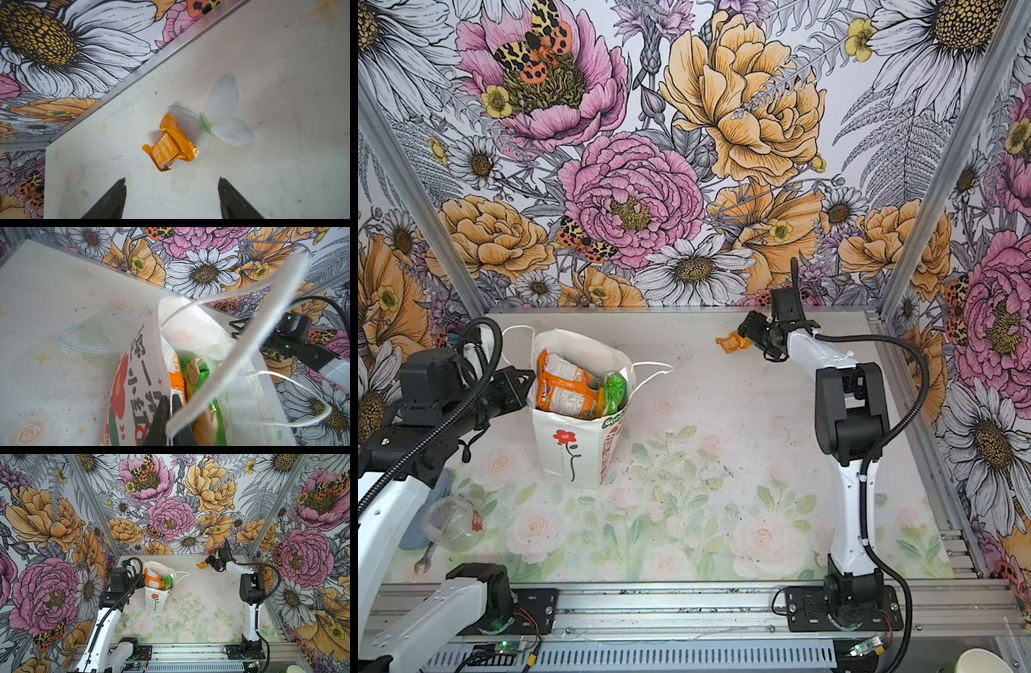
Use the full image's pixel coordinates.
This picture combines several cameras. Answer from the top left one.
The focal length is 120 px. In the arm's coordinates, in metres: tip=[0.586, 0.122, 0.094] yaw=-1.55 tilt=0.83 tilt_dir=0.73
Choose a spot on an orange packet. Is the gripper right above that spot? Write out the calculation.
Orange packet: pixel (170, 147)
Spot straight below the gripper: (205, 164)
Gap right in the picture ≈ -0.041 m
Gap up in the picture ≈ 0.020 m
Picture right, in the arm's axes = (cos(yaw), sin(yaw)) = (cos(-1.55), sin(-1.55)) = (0.021, -1.000)
Picture up, in the arm's axes = (-sin(yaw), cos(yaw)) = (1.000, 0.021)
Move = gap right * picture right + gap up * picture up = -0.041 * (0.021, -1.000) + 0.020 * (1.000, 0.021) = (0.019, 0.041) m
New position = tip + move = (0.586, 0.122) + (0.019, 0.041) = (0.605, 0.163) m
Distance to move = sqrt(0.019^2 + 0.041^2) = 0.045 m
Lined up (within 0.02 m)? 0.045 >= 0.02, so no
